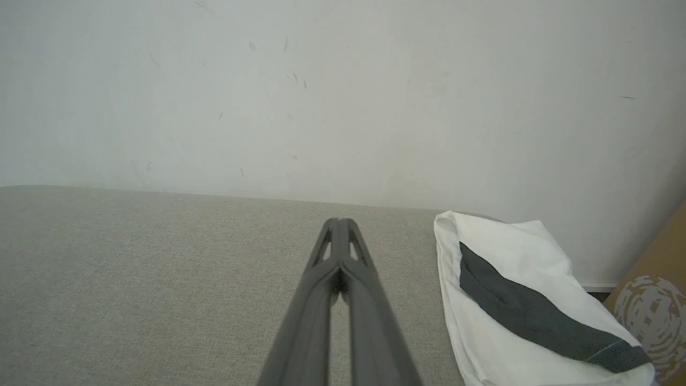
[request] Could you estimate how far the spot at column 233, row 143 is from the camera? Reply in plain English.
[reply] The camera sees the spot at column 233, row 143 at a depth of 58.7 centimetres.
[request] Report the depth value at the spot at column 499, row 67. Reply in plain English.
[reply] Relative to the camera, the spot at column 499, row 67 sits at a depth of 49.0 centimetres.
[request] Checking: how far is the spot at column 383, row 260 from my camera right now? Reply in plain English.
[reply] Relative to the camera, the spot at column 383, row 260 sits at a depth of 35.2 centimetres.
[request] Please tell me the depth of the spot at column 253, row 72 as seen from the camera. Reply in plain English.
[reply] From where the picture was taken, the spot at column 253, row 72 is about 51.3 centimetres away.
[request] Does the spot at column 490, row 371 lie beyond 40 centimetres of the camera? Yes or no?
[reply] no
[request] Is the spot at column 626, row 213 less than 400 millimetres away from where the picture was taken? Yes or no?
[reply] no
